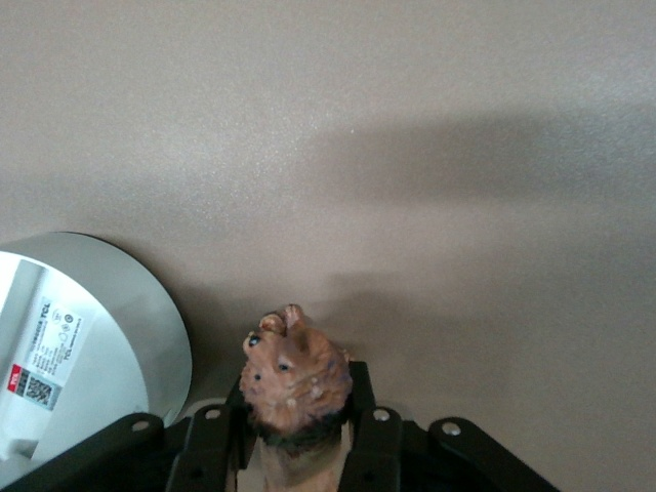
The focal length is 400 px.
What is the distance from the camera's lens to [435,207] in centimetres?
16.1

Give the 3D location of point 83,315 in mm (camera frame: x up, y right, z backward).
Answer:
(-25, -97, -154)

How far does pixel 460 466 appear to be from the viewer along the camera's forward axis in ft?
0.319

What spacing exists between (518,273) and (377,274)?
0.058m

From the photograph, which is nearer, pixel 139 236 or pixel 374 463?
pixel 374 463

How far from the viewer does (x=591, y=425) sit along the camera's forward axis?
0.173m

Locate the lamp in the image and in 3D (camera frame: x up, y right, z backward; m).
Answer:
(93, 339), at (-0.035, -0.092, -0.153)

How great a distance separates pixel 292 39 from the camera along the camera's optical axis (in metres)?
0.154

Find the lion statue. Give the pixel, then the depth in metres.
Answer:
(292, 380), 0.111 metres

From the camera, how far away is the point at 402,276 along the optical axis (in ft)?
0.556

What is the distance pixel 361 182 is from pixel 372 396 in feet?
0.270

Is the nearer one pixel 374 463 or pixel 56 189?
pixel 374 463

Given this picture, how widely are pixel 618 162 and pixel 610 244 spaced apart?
3.2 cm

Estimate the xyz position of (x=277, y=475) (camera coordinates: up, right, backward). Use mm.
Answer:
(-72, -17, -126)

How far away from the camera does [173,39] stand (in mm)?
160

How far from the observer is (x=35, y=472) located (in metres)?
0.092

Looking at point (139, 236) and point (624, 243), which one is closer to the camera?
point (624, 243)

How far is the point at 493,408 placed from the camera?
0.582 feet

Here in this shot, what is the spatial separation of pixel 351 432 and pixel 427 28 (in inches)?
5.76
